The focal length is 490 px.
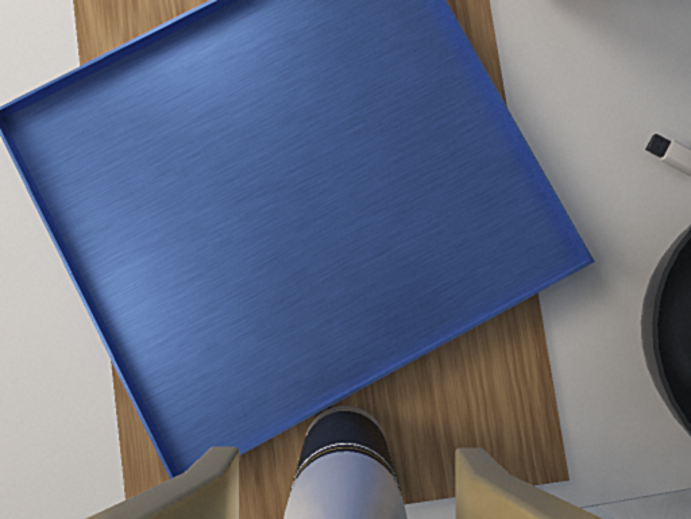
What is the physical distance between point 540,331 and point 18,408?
35.5cm

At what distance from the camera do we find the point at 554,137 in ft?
1.120

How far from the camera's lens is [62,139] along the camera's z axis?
0.335m

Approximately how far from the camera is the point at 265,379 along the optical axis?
32.5cm

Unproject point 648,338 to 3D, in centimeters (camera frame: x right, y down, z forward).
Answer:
(17.4, 4.5, 28.0)

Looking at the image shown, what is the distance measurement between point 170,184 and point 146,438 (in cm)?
17.1

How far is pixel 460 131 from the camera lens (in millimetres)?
337

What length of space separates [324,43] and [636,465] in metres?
0.356

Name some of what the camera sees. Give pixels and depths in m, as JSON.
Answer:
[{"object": "USB stick", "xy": [671, 153], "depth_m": 0.333}, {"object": "tray", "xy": [284, 207], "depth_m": 0.333}, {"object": "bottle", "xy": [344, 471], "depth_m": 0.211}]

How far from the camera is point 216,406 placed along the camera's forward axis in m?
0.323

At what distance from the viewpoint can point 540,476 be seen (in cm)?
32.4

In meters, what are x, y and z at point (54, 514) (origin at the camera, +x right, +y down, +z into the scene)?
(-0.192, 0.168, 0.322)

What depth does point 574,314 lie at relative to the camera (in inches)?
13.11

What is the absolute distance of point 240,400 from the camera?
32.4 cm

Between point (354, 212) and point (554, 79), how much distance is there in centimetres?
17.1
